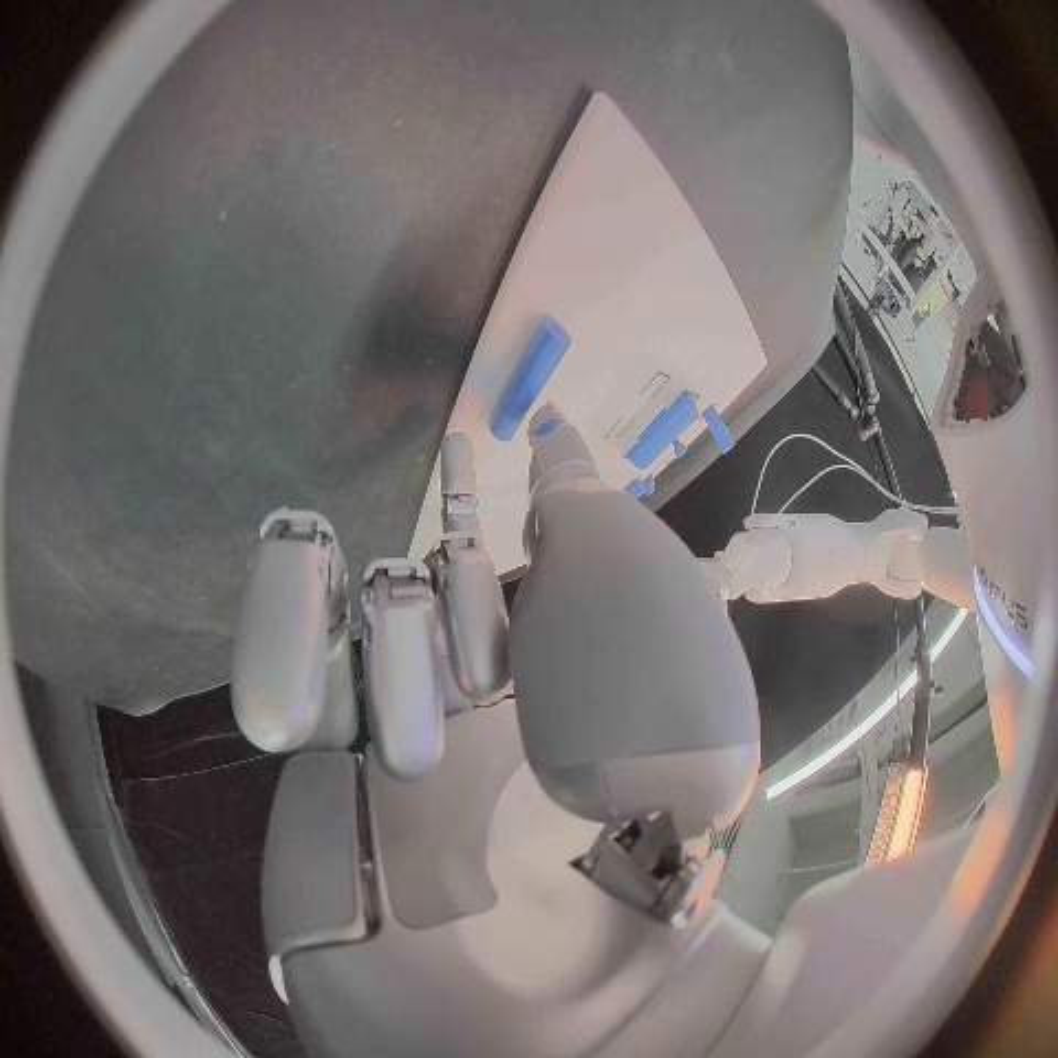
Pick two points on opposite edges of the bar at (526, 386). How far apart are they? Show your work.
Actual size ≈ 5.3 cm
Edge pixels: (499, 439), (559, 324)
Apparent size = √((559 − 499)² + (439 − 324)²) = 130 px
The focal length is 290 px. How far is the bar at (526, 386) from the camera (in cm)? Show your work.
Depth = focal length × actual size ÷ apparent size = 290 × 5.3 ÷ 130 = 11.8 cm
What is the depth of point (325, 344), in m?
0.076
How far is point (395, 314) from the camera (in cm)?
8.3
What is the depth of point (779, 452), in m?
0.577
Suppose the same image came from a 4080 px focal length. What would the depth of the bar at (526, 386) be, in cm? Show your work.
Depth = focal length × actual size ÷ apparent size = 4080 × 5.3 ÷ 130 = 166.3 cm
